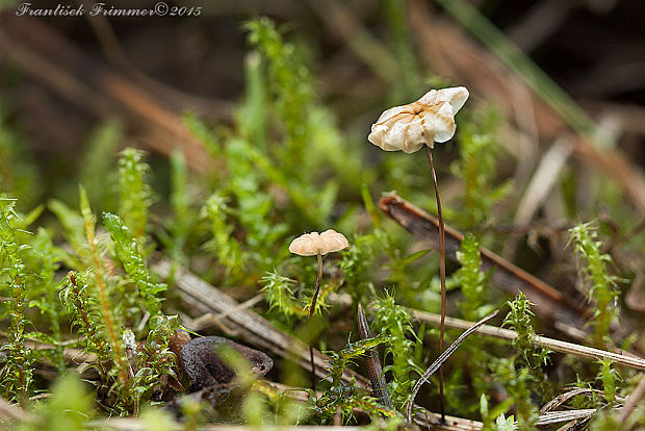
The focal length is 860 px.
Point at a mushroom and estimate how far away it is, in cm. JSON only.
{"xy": [411, 140], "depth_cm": 9.1}
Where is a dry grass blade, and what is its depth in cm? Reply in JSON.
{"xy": [442, 360], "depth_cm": 9.6}
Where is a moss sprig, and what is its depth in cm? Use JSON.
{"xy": [105, 298], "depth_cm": 9.4}
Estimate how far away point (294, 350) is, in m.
0.103
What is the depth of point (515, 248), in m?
0.128
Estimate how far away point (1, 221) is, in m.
0.097
